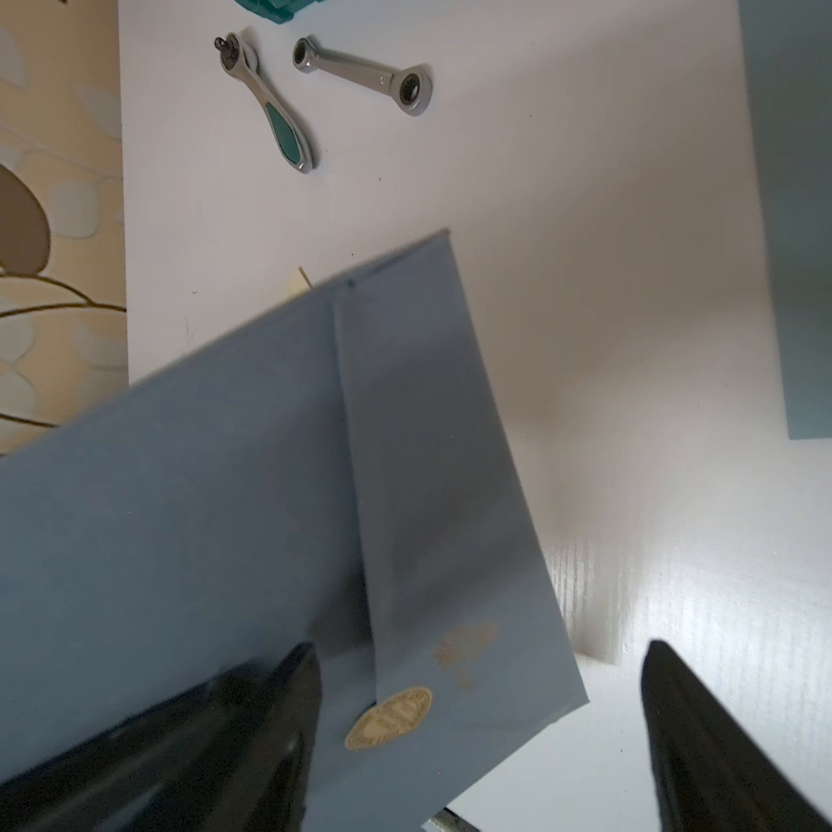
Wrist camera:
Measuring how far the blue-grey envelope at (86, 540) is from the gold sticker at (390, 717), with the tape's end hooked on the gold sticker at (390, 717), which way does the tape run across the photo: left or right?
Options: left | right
left
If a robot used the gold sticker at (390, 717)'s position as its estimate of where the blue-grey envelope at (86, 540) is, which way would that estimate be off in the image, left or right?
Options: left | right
right
